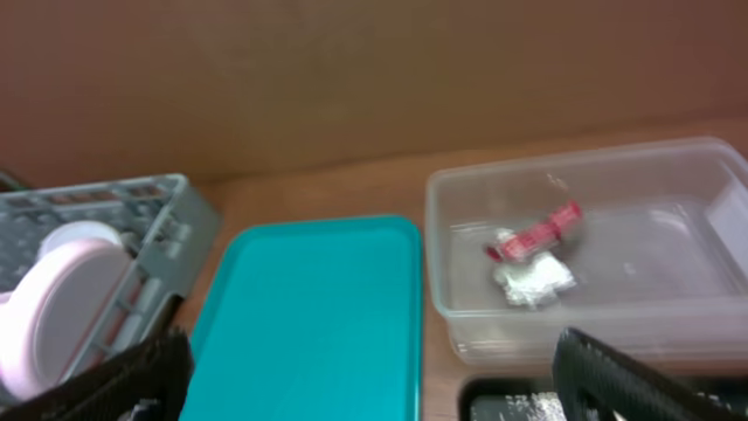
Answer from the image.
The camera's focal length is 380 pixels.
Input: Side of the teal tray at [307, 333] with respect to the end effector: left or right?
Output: left
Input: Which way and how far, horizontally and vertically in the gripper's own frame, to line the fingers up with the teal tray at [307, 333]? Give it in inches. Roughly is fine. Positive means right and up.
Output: -3, -11
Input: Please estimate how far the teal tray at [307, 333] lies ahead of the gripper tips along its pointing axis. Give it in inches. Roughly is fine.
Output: 12
